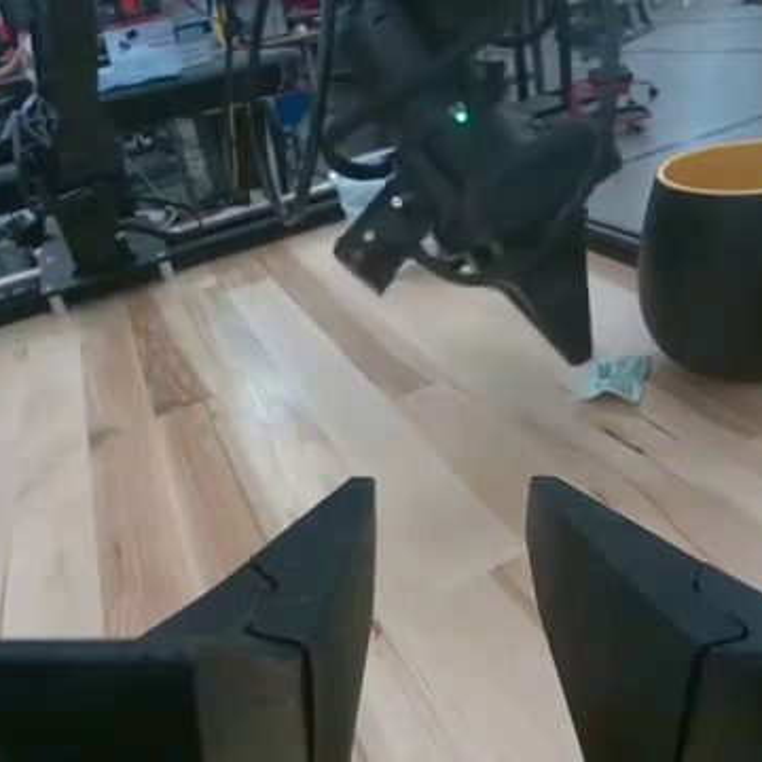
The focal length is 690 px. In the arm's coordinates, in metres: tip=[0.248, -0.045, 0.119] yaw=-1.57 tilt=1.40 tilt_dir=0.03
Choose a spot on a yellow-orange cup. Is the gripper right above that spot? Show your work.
Yellow-orange cup: pixel (750, 252)
Spot straight below the gripper: below the image
Gap right in the image ≈ 0.147 m
Gap up in the image ≈ 0.215 m
Image right, in the arm's axes = (cos(yaw), sin(yaw)) = (cos(-1.57), sin(-1.57)) = (0.001, -1.000)
Image up, in the arm's axes = (-sin(yaw), cos(yaw)) = (1.000, 0.001)
Move = gap right * image right + gap up * image up = 0.147 * (0.001, -1.000) + 0.215 * (1.000, 0.001) = (0.215, -0.147) m
Goal = tip + move = (0.248, -0.045) + (0.215, -0.147) = (0.463, -0.192) m
Length of the move = sqrt(0.215^2 + (-0.147)^2) = 0.260 m
Lined up (within 0.02 m)? 0.260 >= 0.02, so no
